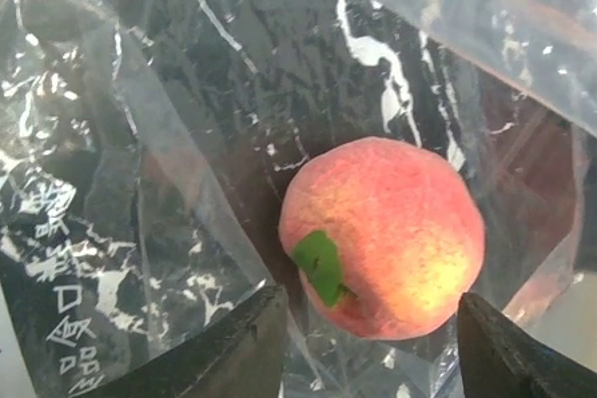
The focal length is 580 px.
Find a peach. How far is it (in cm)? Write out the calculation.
Location: (382, 221)
Edges: (340, 147), (431, 330)
Apparent size = sqrt((431 - 340)**2 + (330 - 147)**2) = 204 px
Physical size ~ 6.9 cm
Distance = focal length * physical size / apparent size = 580 * 6.9 / 204 = 19.6 cm
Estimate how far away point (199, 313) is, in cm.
19.9
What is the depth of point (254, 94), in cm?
19.9
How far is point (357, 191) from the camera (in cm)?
18.4
